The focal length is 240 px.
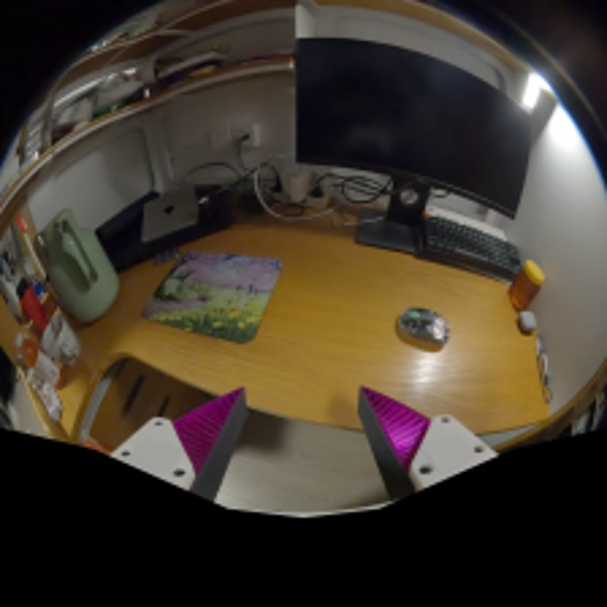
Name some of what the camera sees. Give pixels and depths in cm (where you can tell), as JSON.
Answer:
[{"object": "pale green container", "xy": [79, 266]}, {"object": "wooden counter", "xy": [326, 321], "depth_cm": 41.2}, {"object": "small dark grey computer mouse", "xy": [424, 329], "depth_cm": 36.5}, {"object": "black keyboard", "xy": [440, 245], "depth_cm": 48.7}, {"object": "large dark monitor", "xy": [407, 115], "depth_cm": 31.9}]

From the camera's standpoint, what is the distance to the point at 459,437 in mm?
75

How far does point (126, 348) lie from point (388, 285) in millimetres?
552

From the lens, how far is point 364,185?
596 millimetres

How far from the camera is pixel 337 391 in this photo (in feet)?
1.081

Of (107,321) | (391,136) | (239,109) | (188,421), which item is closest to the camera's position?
(188,421)

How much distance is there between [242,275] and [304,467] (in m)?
0.913

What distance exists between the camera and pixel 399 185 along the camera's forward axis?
521 mm

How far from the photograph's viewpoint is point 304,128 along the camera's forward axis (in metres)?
0.397

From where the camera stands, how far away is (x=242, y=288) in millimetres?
459

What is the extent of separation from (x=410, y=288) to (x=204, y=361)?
16.60 inches

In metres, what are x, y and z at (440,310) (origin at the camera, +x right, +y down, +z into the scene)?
(0.277, 0.015, 0.426)

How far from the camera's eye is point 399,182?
515 millimetres

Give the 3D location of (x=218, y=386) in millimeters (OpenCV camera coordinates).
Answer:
(-132, 128, 332)

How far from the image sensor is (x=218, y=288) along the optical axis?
0.459 metres

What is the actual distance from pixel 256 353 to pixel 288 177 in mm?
494

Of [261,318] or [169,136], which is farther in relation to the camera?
[169,136]

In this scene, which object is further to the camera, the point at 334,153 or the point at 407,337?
the point at 334,153
